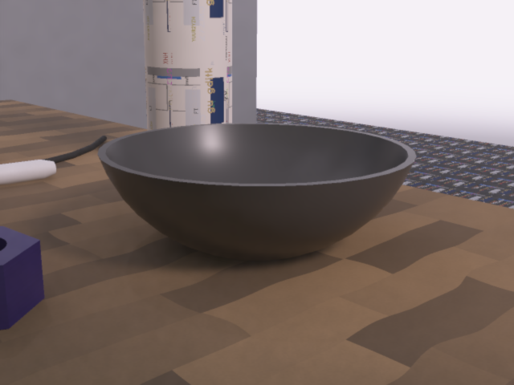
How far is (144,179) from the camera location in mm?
221

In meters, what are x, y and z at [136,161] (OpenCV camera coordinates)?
(-0.053, -0.014, 0.289)

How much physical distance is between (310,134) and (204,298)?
0.424ft

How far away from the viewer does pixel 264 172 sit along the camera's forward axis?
0.321 meters

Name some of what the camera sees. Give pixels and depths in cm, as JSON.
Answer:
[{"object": "bowl", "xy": [256, 207], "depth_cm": 21.3}]

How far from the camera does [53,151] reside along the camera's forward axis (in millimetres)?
446

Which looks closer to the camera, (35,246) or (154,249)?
(35,246)

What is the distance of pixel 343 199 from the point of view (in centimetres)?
21.9

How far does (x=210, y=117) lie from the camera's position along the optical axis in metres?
0.390

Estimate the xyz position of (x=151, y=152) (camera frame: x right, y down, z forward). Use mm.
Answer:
(-48, -18, 301)

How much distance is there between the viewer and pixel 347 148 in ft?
1.013

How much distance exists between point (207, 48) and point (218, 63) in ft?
0.039

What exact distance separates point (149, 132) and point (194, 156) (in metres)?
0.026

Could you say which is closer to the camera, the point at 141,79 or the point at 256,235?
the point at 256,235

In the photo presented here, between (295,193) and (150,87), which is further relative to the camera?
(150,87)

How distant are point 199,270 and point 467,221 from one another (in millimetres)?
134

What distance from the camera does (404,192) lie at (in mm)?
351

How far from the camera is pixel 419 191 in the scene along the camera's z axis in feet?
1.162
